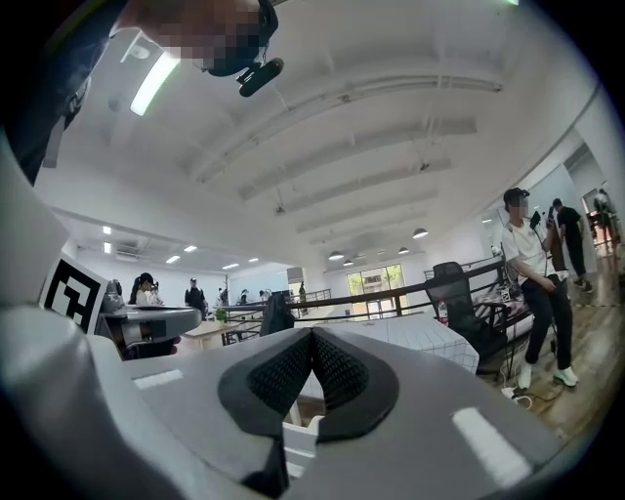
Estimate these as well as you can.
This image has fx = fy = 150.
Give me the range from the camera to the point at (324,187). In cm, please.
around 372.0 cm
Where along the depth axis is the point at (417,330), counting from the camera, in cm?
around 83.3 cm
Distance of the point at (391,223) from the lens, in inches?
around 207.4 in
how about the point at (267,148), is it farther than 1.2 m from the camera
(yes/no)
yes
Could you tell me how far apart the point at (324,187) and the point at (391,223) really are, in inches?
around 125.3 in
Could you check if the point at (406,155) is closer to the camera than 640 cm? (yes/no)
yes
